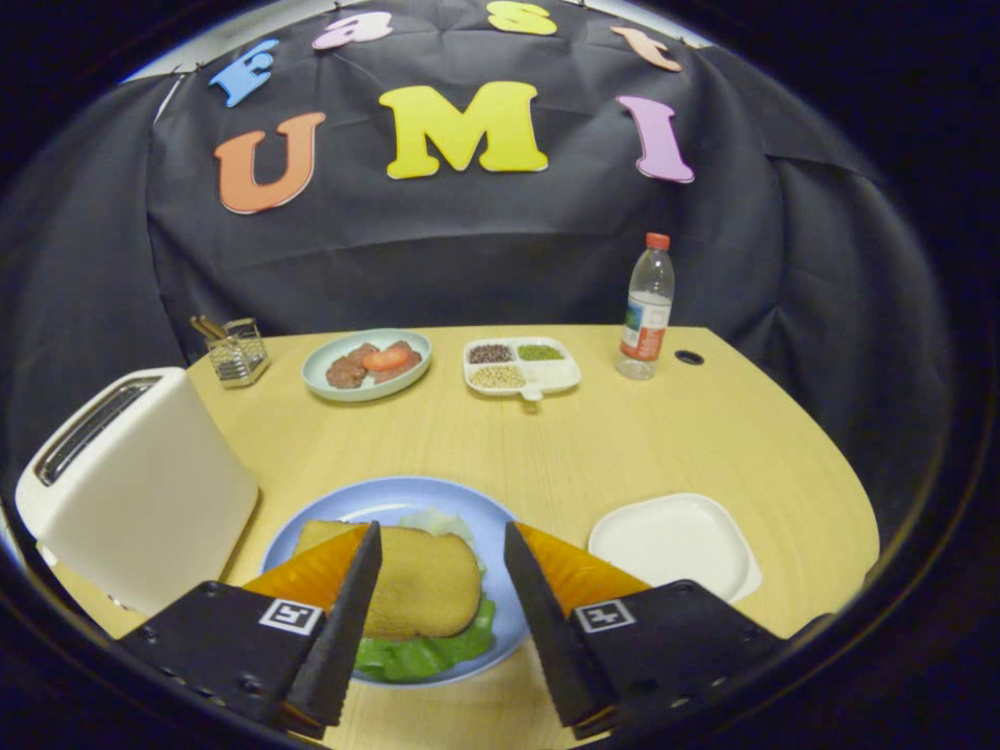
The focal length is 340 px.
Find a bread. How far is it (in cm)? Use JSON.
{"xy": [420, 580], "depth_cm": 16.8}
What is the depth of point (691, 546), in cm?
18.4
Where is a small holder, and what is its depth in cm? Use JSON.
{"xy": [234, 351], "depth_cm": 45.4}
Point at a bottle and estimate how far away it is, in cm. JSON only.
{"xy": [646, 307], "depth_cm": 37.8}
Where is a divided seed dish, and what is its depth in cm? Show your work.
Position in the image: (521, 366)
Edge pixels: (463, 369), (579, 369)
Size in pixels = 579 - 463 = 116 px
Actual size ≈ 16.6 cm
Distance = focal length * actual size / size in pixels = 340 * 16.6 / 116 = 48.7 cm
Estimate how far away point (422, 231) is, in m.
0.663
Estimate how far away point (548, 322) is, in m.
0.761
